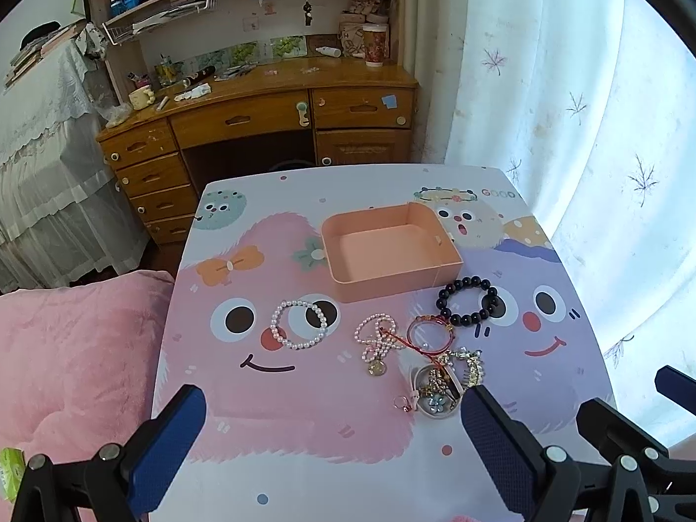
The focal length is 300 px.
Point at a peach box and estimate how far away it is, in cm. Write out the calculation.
Location: (390, 249)
Edges: (328, 261), (449, 238)
Apparent size = √((449 - 328)² + (261 - 238)²) = 123 px
Actual size ≈ 18.3 cm
Depth = focal length × actual size / apparent size = 300 × 18.3 / 123 = 44.6 cm
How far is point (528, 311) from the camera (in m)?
0.385
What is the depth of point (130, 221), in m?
1.181
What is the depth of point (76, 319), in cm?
56.6
